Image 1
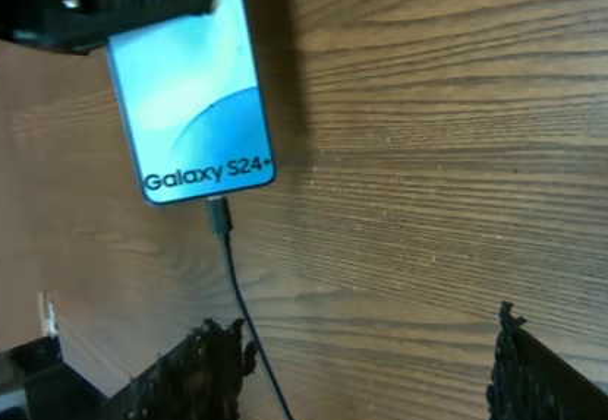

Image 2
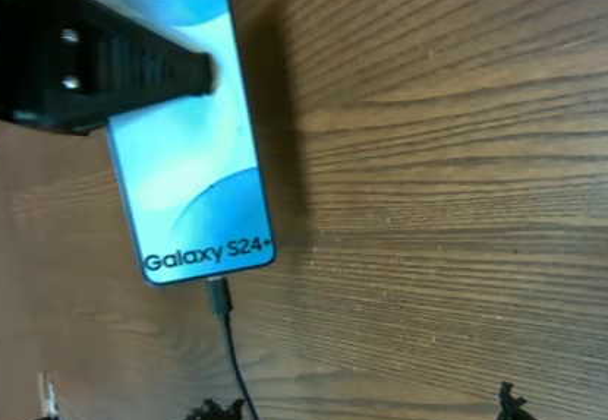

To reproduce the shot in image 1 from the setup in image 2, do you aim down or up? down
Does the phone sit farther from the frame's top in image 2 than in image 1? yes
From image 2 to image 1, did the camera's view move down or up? down
